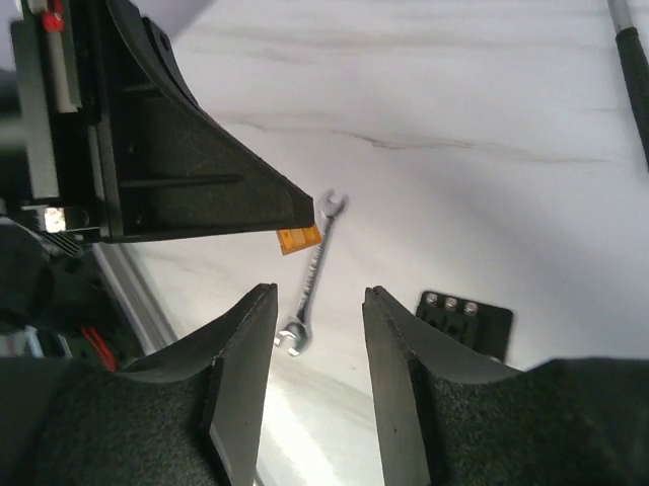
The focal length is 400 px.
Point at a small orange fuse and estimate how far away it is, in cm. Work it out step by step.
Position in the image: (297, 239)
Opposite edges: (278, 243), (320, 235)
Size in pixels = √((320 - 278)² + (243 - 235)²) = 43 px
Real size ≈ 1.9 cm
Distance from the camera = focal length · real size / size in pixels = 400 · 1.9 / 43 = 17.7 cm
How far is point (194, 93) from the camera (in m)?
0.53
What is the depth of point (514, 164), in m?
0.34
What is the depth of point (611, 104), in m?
0.33
